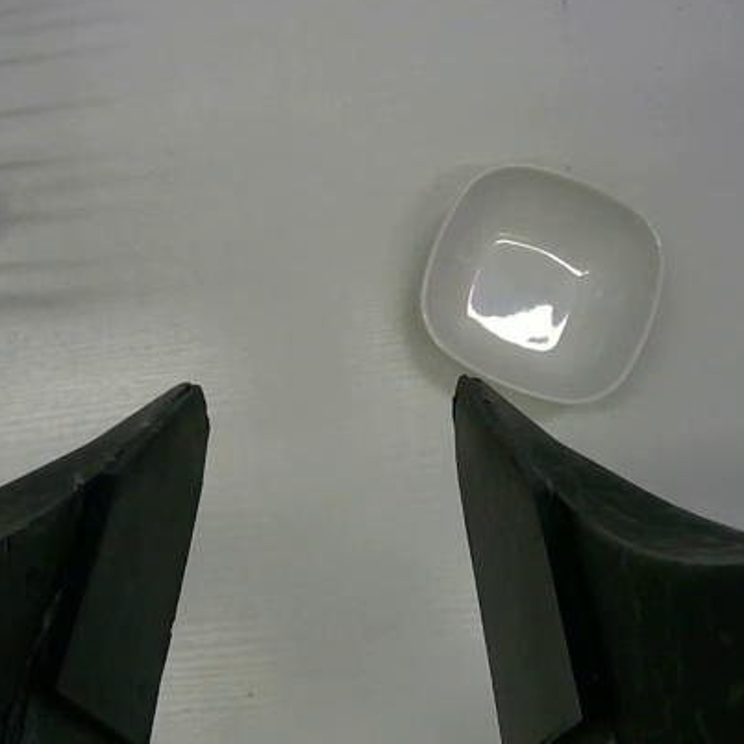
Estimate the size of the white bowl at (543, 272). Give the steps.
True size ≈ 11.3 cm
Edge pixels: (436, 245), (650, 323)
Size in pixels = √((650 - 436)² + (323 - 245)²) = 228 px
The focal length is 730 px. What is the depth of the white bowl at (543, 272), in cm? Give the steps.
Distance from the camera = focal length · true size / size in pixels = 730 · 11.3 / 228 = 36.2 cm
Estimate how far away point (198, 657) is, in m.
0.34
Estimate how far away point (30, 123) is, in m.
0.39
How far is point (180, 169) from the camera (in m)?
0.38
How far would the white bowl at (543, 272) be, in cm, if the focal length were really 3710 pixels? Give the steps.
Distance from the camera = focal length · true size / size in pixels = 3710 · 11.3 / 228 = 183.9 cm
